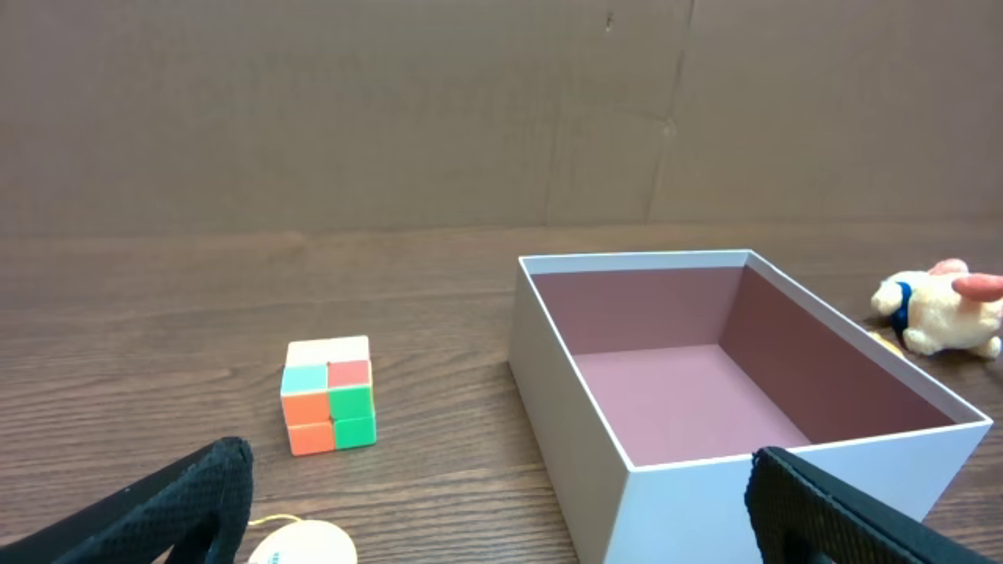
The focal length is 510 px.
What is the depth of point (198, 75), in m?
0.49
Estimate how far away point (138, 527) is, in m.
0.07
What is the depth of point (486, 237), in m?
0.60
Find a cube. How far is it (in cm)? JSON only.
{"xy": [325, 394], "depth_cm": 28.4}
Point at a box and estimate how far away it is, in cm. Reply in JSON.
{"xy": [687, 362], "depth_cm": 41.5}
